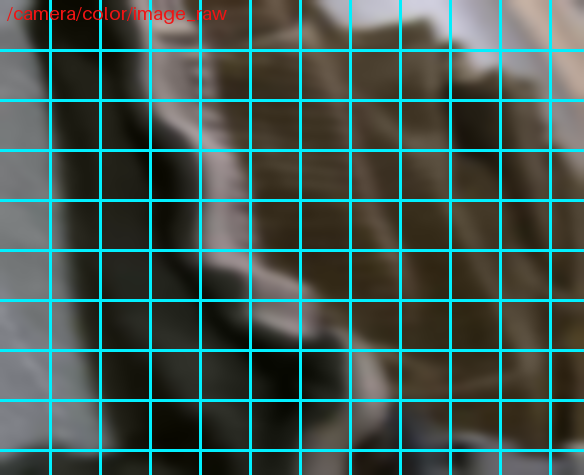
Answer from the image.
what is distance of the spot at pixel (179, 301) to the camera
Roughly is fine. The camera is 102 mm from the spot at pixel (179, 301).
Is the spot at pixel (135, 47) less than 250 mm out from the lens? yes
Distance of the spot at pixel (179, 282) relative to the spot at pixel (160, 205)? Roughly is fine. Best guess: 17 mm.
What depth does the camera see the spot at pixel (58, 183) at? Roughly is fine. Roughly 104 mm.
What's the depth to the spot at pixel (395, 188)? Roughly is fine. It's about 175 mm away.
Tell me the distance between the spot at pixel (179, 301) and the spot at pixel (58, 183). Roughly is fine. They're about 35 mm apart.
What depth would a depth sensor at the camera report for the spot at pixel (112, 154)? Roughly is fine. The spot at pixel (112, 154) sits about 110 mm away.
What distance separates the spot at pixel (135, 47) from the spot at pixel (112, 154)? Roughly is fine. Just about 26 mm.
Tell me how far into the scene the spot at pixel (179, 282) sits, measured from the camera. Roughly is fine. I'd estimate 104 mm.
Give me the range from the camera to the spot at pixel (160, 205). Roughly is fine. Approximately 109 mm.
